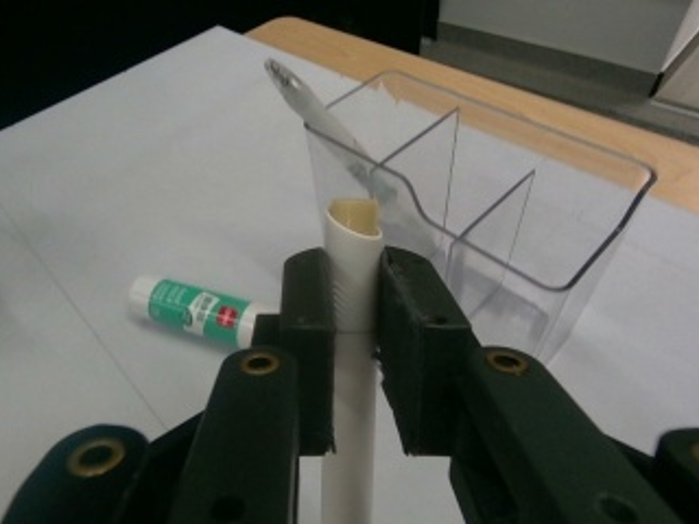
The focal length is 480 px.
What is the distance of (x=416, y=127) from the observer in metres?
0.243

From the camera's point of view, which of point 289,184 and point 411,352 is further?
point 289,184

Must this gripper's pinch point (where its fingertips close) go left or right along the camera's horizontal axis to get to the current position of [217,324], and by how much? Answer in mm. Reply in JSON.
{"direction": "left", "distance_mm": 67}

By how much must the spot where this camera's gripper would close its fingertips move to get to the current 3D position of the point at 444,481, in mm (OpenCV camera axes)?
(40, 87, 92)

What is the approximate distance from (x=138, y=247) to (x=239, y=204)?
2.93 inches

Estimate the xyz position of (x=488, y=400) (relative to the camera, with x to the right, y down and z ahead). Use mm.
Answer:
(18, 18, 64)

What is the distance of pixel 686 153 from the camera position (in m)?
0.367

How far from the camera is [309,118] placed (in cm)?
20.6

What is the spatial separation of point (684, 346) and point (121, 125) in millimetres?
437

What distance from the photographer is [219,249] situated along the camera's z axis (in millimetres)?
303

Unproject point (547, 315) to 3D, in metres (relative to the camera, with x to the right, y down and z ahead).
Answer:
(0.069, 0.019, 0.171)

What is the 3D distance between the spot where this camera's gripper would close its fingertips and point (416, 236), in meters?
0.092

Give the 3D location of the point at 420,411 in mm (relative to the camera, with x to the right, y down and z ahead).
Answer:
(11, 24, 76)

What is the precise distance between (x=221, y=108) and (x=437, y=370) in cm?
40.0

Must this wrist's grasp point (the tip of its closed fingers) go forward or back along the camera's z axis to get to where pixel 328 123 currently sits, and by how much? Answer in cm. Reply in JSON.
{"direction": "forward", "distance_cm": 9.6}

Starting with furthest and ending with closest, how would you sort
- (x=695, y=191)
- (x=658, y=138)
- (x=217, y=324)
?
(x=658, y=138)
(x=695, y=191)
(x=217, y=324)

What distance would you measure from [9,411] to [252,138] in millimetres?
254

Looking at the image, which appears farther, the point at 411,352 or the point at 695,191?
the point at 695,191

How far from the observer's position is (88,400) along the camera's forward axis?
236 mm

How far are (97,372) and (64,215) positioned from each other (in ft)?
0.492

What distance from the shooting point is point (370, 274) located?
0.098 meters

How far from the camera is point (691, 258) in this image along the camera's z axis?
0.908 ft

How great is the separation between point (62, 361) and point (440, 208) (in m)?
0.225

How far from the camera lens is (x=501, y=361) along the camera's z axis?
0.074 meters

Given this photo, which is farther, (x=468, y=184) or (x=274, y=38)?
(x=274, y=38)

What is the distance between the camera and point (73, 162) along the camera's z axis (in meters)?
0.379

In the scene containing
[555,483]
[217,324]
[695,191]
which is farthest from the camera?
[695,191]
